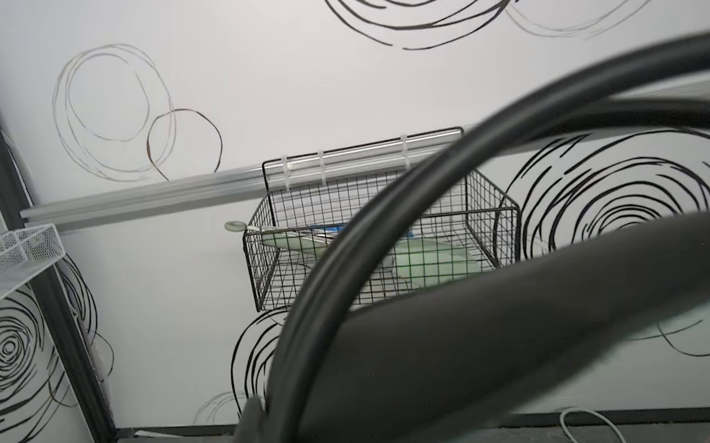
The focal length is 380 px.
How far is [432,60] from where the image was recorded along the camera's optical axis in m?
0.50

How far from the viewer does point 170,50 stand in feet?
1.56

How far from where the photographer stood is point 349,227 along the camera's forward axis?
7.8 cm

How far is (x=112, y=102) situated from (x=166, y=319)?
14.26 inches

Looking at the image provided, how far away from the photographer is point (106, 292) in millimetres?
619

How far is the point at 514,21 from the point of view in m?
0.49

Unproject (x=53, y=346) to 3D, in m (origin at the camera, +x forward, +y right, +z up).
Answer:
(0.588, -0.533, -0.209)

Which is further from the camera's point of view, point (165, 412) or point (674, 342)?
point (165, 412)

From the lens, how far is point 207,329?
0.65 m

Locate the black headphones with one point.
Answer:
(504, 322)

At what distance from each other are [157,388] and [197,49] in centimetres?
58.4

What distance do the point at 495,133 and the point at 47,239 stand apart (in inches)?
25.64

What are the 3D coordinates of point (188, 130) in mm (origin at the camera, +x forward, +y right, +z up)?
(518, -248, 126)

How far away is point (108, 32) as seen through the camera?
0.46 meters

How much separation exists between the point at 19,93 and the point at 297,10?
447 mm

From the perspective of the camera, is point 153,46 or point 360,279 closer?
point 360,279

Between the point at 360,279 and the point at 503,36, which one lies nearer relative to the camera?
the point at 360,279

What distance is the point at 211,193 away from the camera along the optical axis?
51.2 centimetres
